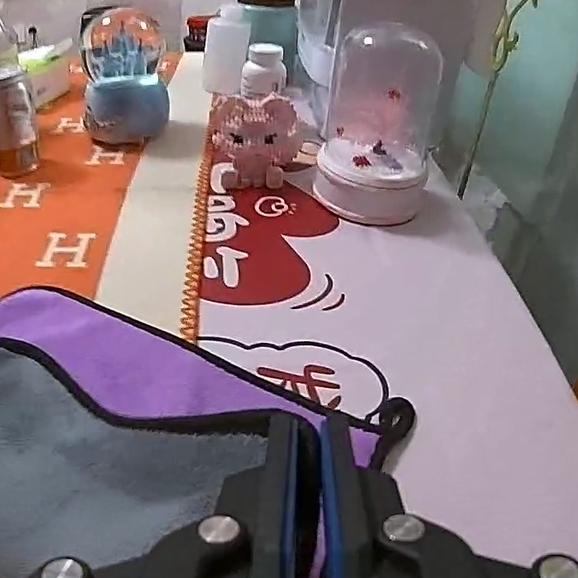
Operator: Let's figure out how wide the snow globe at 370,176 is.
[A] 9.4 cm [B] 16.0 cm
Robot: A
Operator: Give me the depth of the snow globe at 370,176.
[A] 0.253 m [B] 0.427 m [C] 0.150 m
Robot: B
